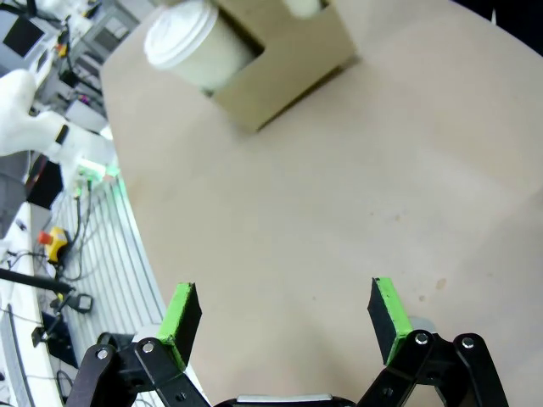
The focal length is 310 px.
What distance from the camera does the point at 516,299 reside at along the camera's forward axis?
0.214 metres

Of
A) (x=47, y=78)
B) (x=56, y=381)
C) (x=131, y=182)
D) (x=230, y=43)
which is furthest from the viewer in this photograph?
(x=47, y=78)

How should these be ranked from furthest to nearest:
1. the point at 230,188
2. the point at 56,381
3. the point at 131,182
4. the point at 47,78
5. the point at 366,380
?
1. the point at 47,78
2. the point at 56,381
3. the point at 131,182
4. the point at 230,188
5. the point at 366,380

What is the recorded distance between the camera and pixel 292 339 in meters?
0.303

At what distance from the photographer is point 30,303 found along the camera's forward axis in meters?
0.671

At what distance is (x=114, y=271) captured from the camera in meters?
0.671

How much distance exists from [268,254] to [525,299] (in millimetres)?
279

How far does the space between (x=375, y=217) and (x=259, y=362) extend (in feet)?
0.650

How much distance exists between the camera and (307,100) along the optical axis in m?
0.388

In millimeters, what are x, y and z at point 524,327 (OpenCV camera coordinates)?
(236, 108, 201)

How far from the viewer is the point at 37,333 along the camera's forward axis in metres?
0.612

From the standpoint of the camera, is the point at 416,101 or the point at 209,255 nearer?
the point at 416,101

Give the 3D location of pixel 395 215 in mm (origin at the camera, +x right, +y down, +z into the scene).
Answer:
(126, 4, 295)

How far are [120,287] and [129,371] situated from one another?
646 mm

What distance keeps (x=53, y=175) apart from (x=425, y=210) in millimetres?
2229

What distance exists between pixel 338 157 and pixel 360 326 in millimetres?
186

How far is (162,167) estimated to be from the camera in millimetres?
477

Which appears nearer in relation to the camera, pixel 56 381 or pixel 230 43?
pixel 230 43

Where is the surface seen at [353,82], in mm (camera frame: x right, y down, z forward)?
(106, -166, 365)

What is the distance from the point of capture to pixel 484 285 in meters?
0.234

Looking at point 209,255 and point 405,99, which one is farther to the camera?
point 209,255

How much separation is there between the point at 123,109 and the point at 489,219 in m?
0.690

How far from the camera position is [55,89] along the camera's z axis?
183.3 cm
